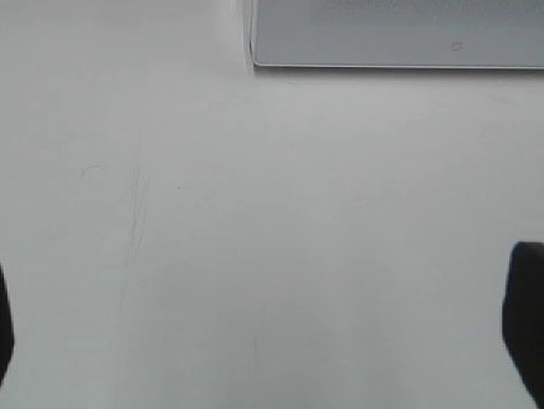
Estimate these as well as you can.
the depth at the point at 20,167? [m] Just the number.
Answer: 0.453
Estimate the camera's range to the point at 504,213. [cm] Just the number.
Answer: 45.2
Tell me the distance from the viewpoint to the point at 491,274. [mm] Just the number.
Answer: 422
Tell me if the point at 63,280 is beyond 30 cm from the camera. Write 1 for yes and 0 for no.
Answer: 1
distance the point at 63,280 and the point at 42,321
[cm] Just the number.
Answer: 2.9
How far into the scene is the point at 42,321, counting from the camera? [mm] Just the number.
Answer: 384
